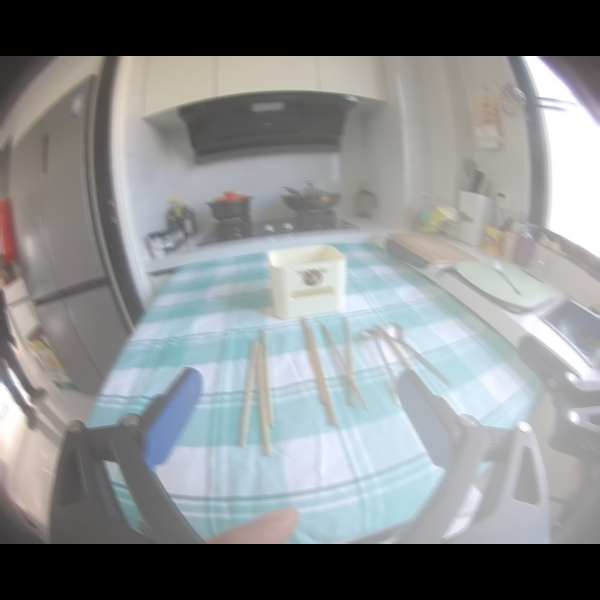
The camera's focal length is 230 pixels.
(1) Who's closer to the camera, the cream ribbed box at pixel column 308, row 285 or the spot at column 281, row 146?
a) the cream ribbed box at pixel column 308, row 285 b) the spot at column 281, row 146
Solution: a)
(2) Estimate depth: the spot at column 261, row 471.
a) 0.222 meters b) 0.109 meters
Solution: a)
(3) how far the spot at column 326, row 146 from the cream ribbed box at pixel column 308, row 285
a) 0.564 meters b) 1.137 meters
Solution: b)
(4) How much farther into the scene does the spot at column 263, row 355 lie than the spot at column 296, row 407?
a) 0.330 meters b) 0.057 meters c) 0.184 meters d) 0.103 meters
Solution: d)
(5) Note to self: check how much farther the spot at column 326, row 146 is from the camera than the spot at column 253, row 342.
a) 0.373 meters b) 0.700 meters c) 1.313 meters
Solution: b)
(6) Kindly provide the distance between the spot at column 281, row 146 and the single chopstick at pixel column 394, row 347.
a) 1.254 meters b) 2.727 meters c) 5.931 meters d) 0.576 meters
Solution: a)
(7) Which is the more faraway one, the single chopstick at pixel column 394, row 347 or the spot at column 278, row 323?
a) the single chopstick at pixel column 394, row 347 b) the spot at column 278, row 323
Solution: b)
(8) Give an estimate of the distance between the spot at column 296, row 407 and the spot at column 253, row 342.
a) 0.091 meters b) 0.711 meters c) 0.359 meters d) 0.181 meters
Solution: d)
